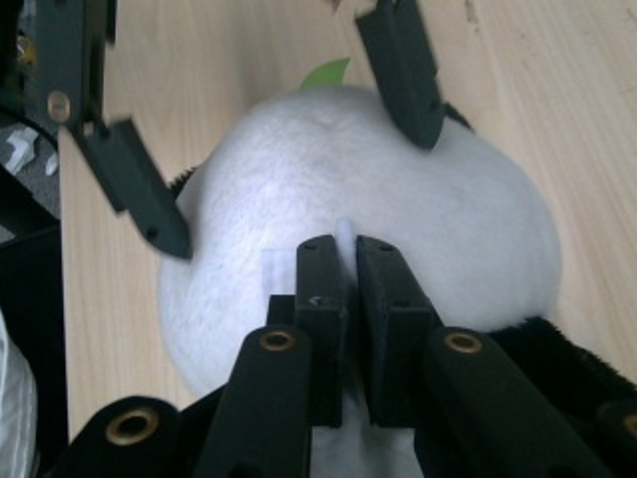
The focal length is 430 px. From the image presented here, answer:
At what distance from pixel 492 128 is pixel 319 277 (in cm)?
19.3

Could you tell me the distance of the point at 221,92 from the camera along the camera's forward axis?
26.0 cm

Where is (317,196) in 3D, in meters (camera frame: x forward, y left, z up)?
(0.104, 0.000, 0.010)

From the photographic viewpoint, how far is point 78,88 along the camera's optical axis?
10.3cm

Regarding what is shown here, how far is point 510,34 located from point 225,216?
0.225 m

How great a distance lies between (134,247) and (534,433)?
224 millimetres

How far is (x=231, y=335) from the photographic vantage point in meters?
0.099

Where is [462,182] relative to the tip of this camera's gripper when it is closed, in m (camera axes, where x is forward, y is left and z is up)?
(0.002, -0.034, 0.024)

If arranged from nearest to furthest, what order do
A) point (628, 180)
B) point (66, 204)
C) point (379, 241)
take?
point (379, 241)
point (628, 180)
point (66, 204)

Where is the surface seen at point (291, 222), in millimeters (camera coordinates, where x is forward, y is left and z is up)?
(102, 6, 4)

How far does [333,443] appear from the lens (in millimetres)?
80

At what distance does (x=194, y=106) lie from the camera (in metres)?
0.259

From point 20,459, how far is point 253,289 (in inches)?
10.81

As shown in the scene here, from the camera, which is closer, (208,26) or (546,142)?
(546,142)

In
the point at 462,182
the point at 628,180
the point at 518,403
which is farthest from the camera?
the point at 628,180

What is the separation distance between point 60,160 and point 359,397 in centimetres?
25.3

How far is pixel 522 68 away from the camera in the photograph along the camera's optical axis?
24.6 centimetres

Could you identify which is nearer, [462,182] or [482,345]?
[482,345]

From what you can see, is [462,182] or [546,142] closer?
[462,182]

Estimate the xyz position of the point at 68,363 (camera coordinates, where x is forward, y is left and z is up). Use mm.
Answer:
(219, 131, -65)

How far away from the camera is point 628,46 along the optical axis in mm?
245

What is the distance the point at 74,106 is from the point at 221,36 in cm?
19.5

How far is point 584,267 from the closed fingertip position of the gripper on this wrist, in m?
0.157

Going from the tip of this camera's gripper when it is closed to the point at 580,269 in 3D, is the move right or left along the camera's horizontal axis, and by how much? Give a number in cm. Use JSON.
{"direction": "right", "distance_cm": 12.1}

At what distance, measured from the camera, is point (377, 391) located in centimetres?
7.5

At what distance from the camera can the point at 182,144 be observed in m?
0.252

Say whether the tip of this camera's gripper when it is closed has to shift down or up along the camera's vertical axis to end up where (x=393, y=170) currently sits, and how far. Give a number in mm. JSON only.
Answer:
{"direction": "up", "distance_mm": 26}
